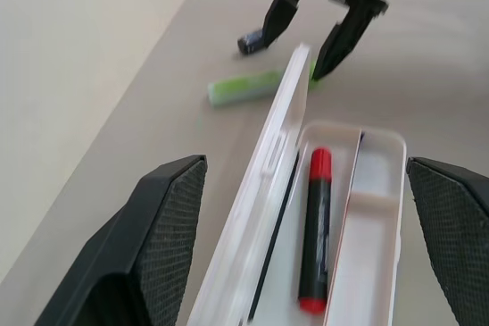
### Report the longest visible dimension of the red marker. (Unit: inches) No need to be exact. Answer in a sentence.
Tip to tip, the red marker measures about 5 inches.

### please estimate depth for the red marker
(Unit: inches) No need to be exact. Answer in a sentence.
The depth of the red marker is 9 inches.

